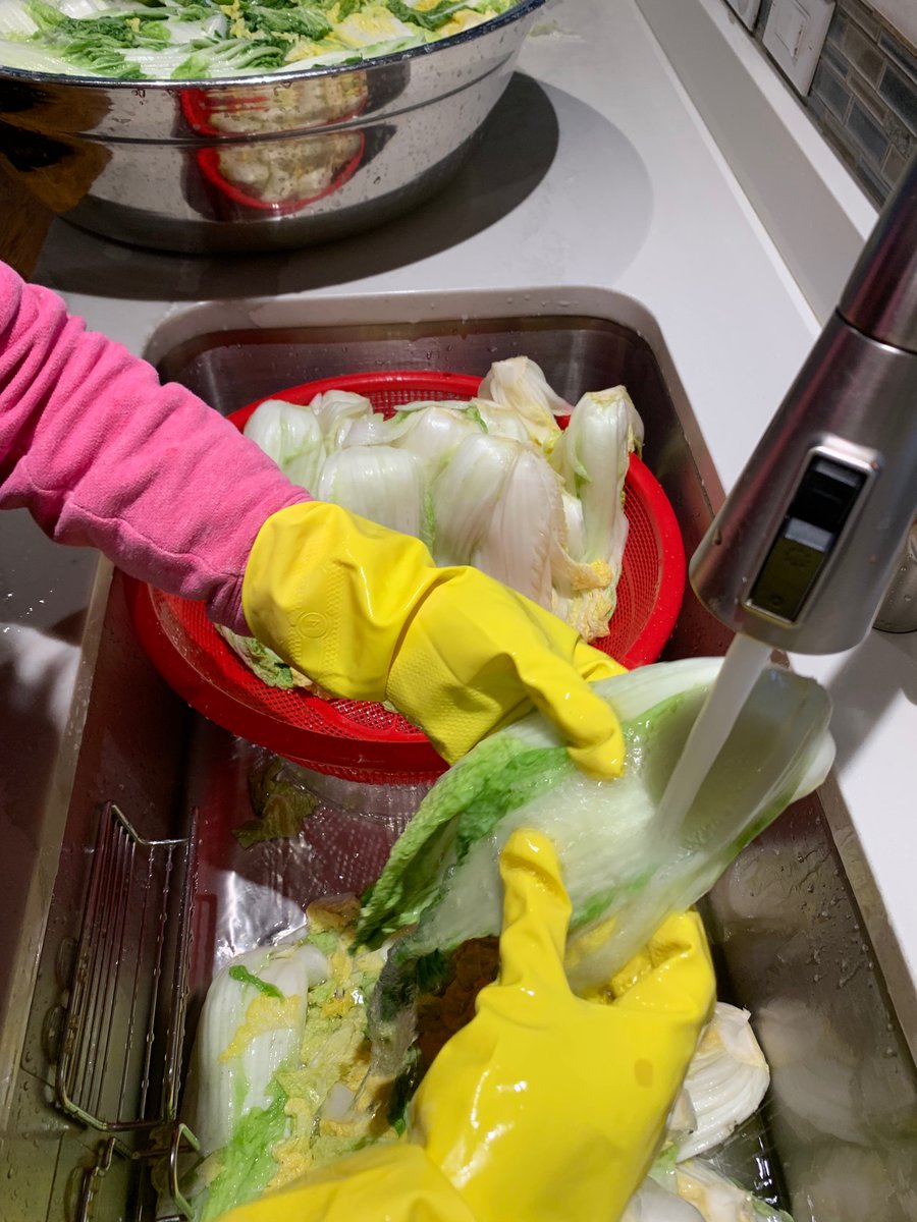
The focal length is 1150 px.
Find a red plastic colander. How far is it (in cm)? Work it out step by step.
Pixel: (367, 722)
Edges: (181, 692), (680, 532)
Size in the image = sqrt((680 - 181)**2 + (692 - 532)**2) = 524 px
True size ~ 33.0 cm
Distance = focal length * true size / size in the image = 1150 * 33.0 / 524 = 72.4 cm
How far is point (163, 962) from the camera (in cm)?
74.5
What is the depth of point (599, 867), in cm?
50.3
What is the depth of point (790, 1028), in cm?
66.5
